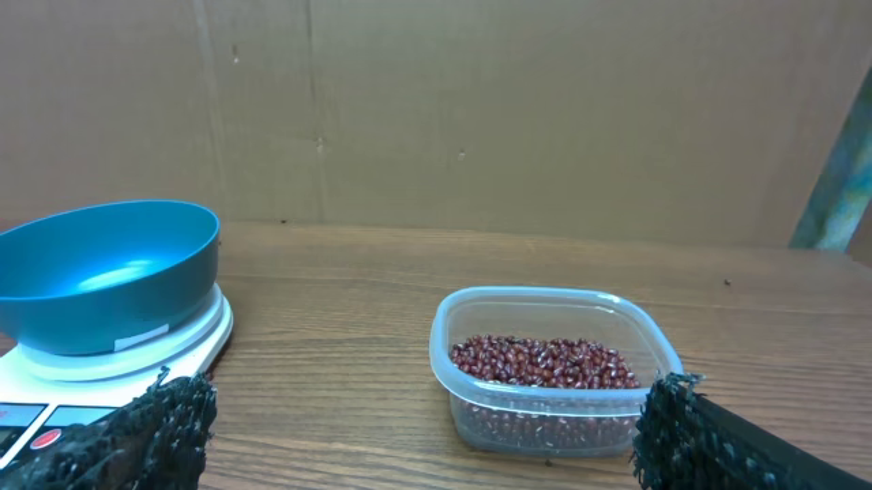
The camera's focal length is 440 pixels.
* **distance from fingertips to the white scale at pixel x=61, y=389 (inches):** 13.5
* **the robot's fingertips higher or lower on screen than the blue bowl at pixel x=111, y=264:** lower
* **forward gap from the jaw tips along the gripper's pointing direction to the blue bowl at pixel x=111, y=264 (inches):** 11.2
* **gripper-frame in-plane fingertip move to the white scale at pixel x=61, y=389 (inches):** left by 10.2; down by 5.9
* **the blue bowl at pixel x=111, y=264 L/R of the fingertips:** left
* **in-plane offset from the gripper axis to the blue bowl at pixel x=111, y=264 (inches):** left by 11.7; down by 4.5
